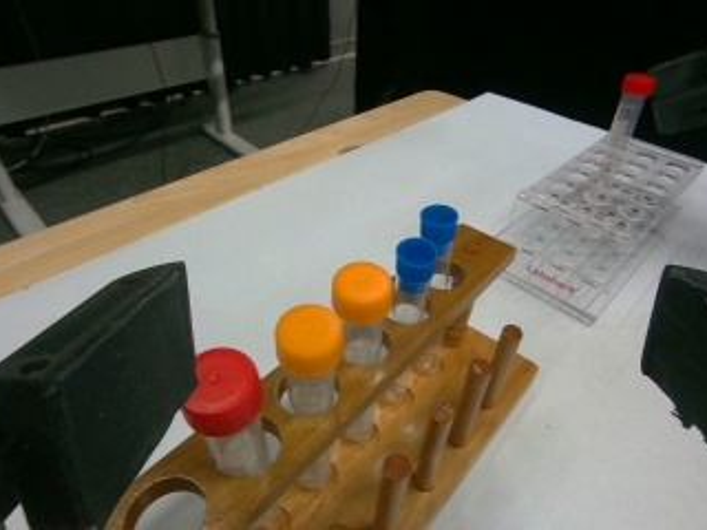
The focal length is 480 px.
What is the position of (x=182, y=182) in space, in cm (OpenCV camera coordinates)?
(-17.4, -8.5, 49.7)

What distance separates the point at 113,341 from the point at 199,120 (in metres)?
2.181

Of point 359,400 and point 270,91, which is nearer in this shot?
point 359,400

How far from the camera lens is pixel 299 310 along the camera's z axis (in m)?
0.151

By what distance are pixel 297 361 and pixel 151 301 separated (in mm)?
71

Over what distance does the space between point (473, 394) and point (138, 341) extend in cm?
16.7

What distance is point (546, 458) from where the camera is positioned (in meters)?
0.249

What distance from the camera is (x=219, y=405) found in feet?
0.405

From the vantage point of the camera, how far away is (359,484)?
221 millimetres

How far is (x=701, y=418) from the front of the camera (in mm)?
75

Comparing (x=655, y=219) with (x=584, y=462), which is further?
(x=655, y=219)

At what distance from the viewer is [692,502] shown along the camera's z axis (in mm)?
230

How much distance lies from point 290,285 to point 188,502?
16.0 cm

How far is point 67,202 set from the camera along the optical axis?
1.571m

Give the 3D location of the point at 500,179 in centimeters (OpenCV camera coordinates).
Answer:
(15.0, -8.7, 48.2)

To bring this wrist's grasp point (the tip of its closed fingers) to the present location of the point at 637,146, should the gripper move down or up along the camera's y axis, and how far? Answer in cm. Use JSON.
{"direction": "up", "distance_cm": 10.6}

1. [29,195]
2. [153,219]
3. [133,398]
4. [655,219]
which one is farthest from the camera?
[29,195]

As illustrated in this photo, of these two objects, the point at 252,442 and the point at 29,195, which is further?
the point at 29,195

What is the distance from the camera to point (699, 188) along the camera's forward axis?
1.568 feet

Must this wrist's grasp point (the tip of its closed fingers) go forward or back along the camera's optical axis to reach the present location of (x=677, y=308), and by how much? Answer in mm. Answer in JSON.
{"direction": "back", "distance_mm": 34}

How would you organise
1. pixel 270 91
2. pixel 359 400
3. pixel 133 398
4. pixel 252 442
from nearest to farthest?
pixel 133 398, pixel 252 442, pixel 359 400, pixel 270 91

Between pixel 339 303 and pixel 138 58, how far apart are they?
174.1 cm

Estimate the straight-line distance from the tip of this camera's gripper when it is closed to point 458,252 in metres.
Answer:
0.138

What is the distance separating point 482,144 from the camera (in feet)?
1.787

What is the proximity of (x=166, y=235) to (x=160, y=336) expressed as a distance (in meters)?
0.339

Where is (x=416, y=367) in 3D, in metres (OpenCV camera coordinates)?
(0.036, 0.059, 0.274)

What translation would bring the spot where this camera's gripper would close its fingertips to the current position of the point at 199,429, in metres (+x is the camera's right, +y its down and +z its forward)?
(-0.055, 0.036, 0.014)
